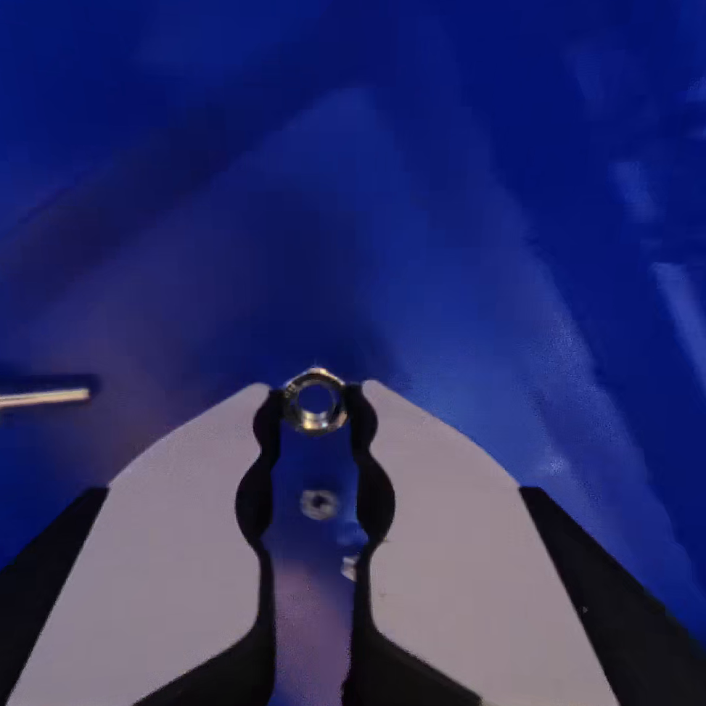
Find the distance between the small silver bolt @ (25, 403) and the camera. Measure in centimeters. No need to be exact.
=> 16 centimeters
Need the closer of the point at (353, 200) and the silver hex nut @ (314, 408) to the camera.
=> the silver hex nut @ (314, 408)
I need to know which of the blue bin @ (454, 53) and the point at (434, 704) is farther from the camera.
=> the blue bin @ (454, 53)
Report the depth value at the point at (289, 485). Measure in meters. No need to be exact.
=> 0.18 meters
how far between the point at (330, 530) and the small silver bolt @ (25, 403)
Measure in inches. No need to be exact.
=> 4 inches
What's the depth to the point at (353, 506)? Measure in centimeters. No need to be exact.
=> 19 centimeters
